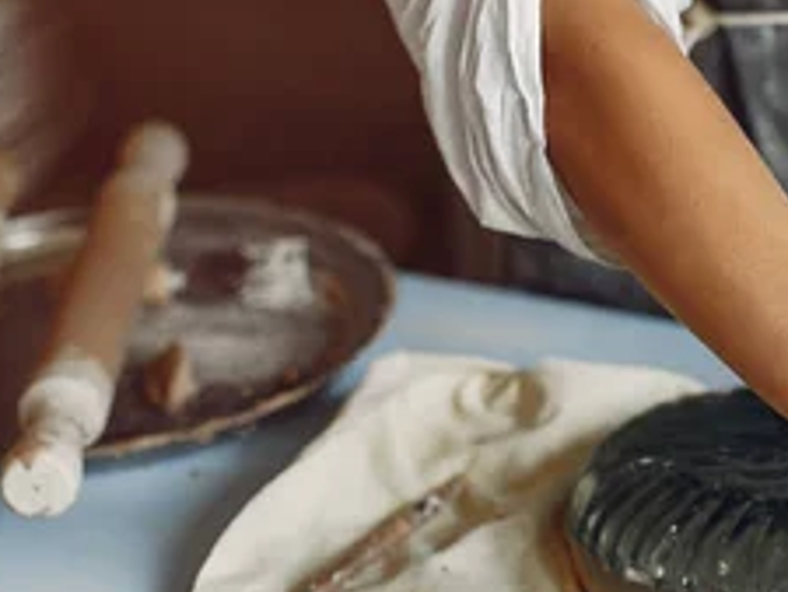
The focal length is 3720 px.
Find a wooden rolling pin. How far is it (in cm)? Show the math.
Pixel: (92, 324)
Edges: (26, 513), (162, 124)
Apparent size = √((162 − 26)² + (513 − 124)²) = 412 px
Actual size ≈ 25.2 cm
Distance from the camera = focal length × actual size / apparent size = 3720 × 25.2 / 412 = 227.5 cm
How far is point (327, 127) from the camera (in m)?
3.881
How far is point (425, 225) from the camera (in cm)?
379.3
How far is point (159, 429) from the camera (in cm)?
232.7
